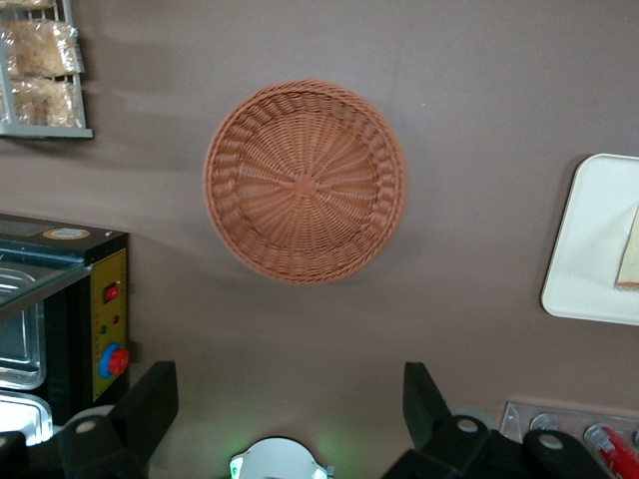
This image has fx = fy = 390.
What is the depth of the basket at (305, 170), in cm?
55.9
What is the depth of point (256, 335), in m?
0.68
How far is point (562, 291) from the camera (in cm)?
63.4
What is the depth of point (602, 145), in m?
0.57
